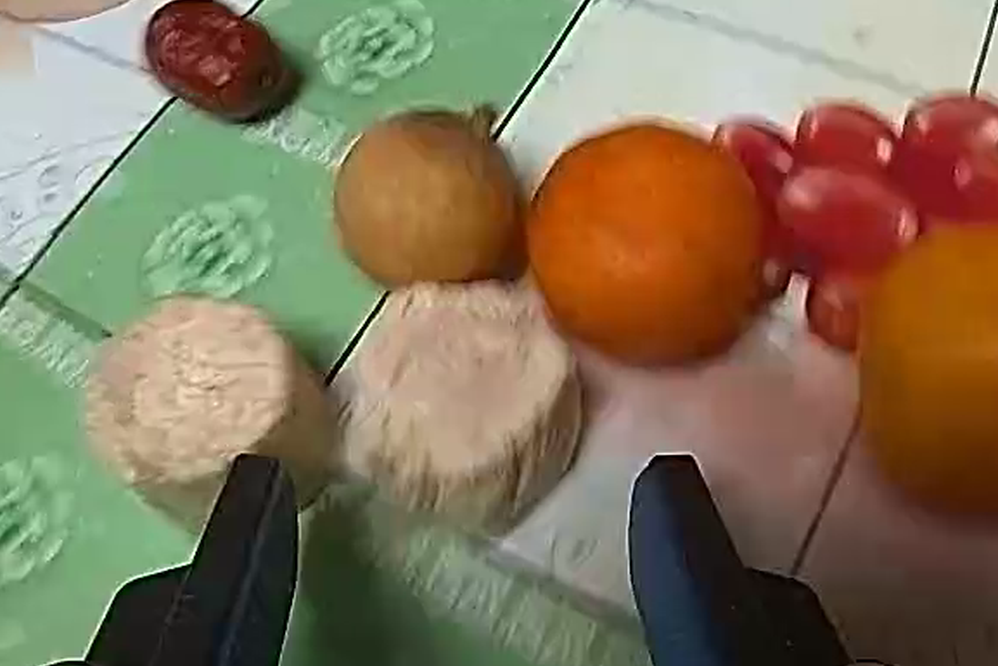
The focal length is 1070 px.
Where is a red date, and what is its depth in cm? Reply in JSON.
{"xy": [208, 56], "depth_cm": 17.1}
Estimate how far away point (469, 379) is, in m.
0.126
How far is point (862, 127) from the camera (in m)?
0.159
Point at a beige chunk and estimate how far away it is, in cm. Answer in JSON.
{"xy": [467, 407], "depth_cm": 12.3}
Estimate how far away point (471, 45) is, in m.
0.183
